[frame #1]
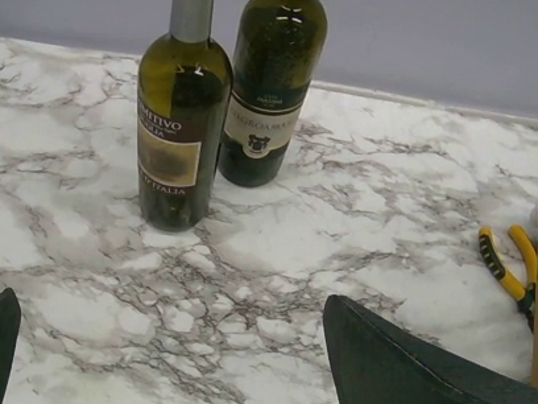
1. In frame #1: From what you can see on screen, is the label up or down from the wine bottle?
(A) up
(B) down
(B) down
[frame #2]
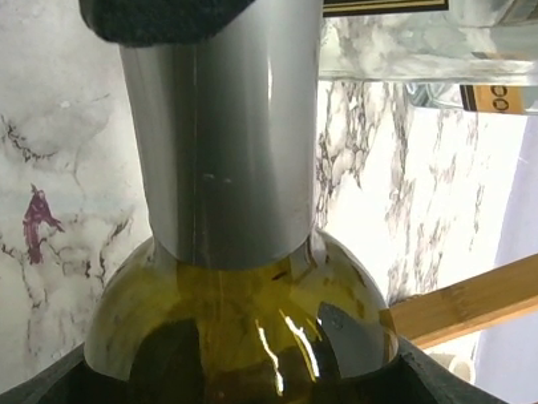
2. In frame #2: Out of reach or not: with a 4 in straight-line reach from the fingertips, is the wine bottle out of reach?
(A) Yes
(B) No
(B) No
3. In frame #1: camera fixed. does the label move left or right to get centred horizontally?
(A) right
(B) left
(A) right
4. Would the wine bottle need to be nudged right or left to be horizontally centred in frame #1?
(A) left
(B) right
(B) right
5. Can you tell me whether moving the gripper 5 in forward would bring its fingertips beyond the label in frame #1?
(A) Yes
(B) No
(B) No
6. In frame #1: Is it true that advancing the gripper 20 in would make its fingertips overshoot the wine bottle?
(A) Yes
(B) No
(A) Yes
